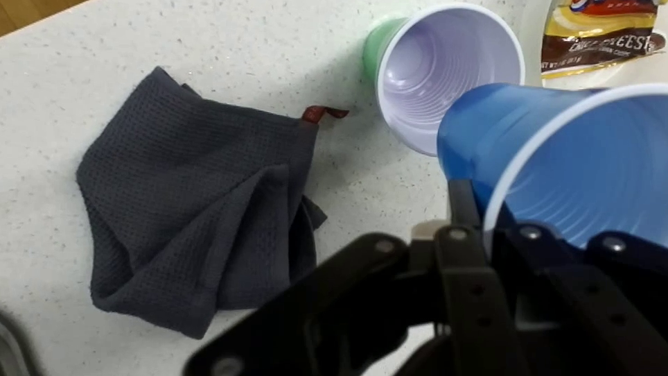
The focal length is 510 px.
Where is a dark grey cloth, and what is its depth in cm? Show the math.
Position in the image: (192, 171)
Edge pixels: (77, 169), (314, 255)
Size in the image = √((314 − 77)² + (255 − 169)²) = 252 px
True size ≈ 18.5 cm
Distance = focal length × true size / size in the image = 510 × 18.5 / 252 = 37.4 cm
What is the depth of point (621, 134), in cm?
20.2
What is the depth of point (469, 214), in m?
0.142
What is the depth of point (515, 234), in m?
0.129
